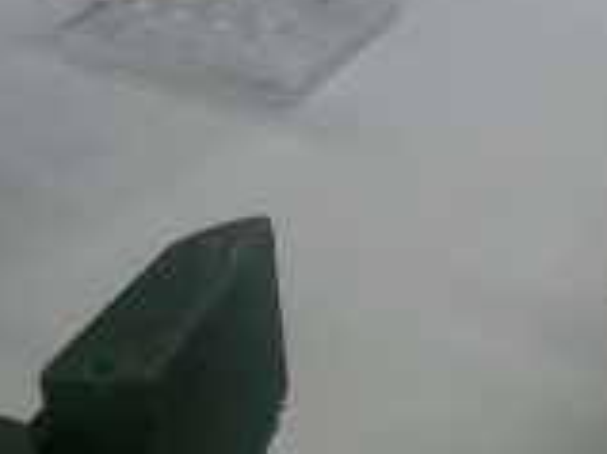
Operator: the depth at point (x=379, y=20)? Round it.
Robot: 38 centimeters
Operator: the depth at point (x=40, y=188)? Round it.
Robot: 35 centimeters
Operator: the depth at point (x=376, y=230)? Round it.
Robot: 29 centimeters
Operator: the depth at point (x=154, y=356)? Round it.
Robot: 8 centimeters
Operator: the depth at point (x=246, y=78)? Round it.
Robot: 38 centimeters
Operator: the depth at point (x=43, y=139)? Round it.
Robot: 38 centimeters
